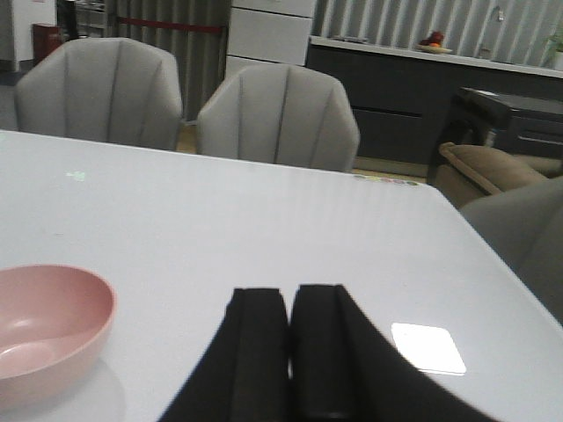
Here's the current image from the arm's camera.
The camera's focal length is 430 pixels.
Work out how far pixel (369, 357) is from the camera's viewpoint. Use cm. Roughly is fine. approximately 8 centimetres
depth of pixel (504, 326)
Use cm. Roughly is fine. approximately 49 centimetres
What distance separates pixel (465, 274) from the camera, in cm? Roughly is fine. approximately 58 centimetres
